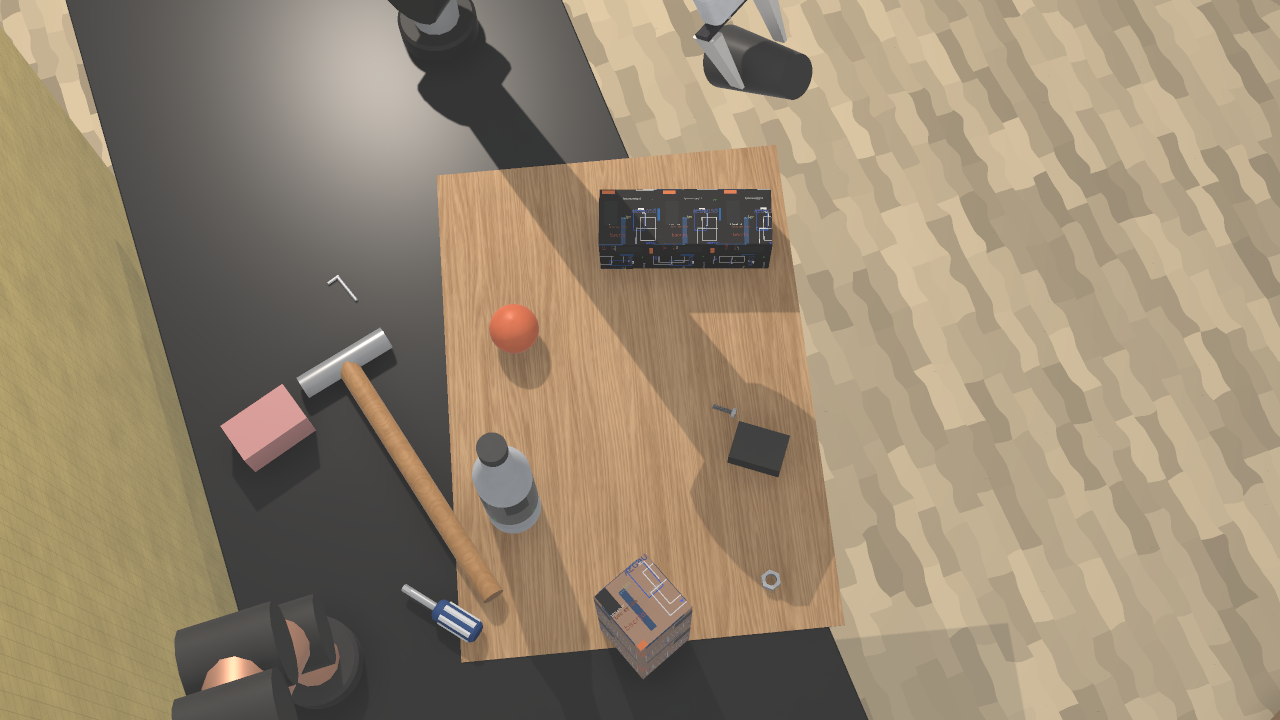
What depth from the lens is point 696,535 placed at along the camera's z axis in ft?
5.20

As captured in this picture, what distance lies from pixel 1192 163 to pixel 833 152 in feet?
2.05

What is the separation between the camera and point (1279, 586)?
225.8 cm

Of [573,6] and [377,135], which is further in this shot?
[573,6]

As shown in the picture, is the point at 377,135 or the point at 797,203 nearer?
the point at 377,135

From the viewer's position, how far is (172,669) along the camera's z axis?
68.15 inches

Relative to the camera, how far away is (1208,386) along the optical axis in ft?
7.79

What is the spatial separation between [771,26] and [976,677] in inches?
45.79

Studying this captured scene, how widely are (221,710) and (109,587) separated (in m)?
0.58

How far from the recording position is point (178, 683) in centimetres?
173.5

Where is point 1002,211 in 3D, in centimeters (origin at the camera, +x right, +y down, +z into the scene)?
(62.7, -25.7, 248.8)

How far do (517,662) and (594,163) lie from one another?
603 millimetres

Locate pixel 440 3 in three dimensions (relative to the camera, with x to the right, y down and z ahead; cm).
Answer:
(-23.4, -41.8, 168.8)

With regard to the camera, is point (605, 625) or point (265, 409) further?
point (265, 409)

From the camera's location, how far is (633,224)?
1641 mm

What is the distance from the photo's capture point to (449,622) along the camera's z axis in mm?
1531

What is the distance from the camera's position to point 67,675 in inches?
53.94
